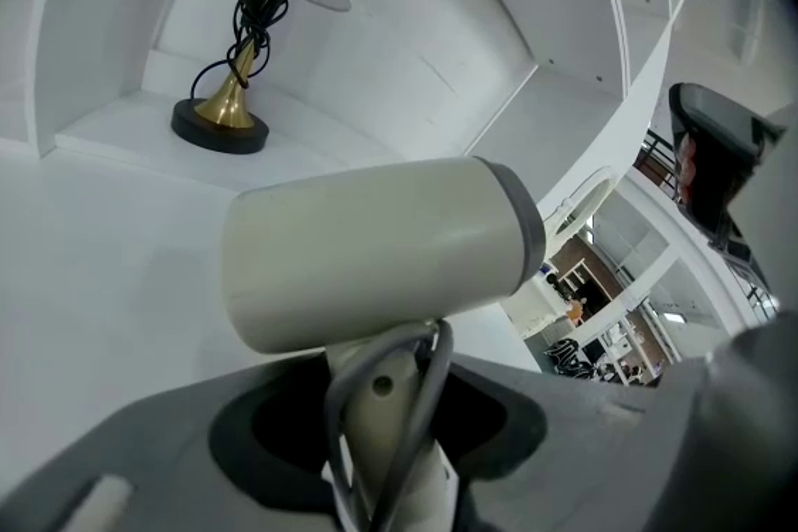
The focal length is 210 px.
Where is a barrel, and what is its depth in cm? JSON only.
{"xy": [373, 254], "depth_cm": 6.4}
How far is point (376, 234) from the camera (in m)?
0.07
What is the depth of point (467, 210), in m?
0.07
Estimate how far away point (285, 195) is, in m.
0.07
